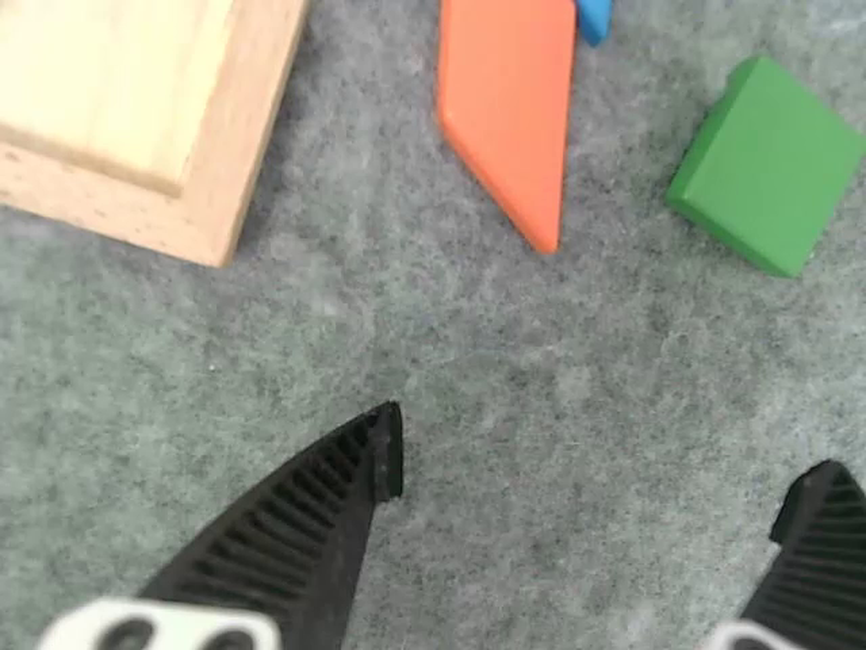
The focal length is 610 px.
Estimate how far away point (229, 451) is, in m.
0.12
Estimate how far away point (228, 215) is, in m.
0.11
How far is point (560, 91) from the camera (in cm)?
12.1
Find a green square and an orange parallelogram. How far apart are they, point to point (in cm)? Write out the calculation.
Green square: pixel (771, 163), depth ≈ 13.3 cm
Orange parallelogram: pixel (513, 95), depth ≈ 11.9 cm
Gap across the image ≈ 5.8 cm
Depth gap = 13.3 - 11.9 = 1.4 cm
Distance = sqrt(gap across the image^2 + depth gap^2) = sqrt(5.8^2 + 1.4^2) = 6.0 cm
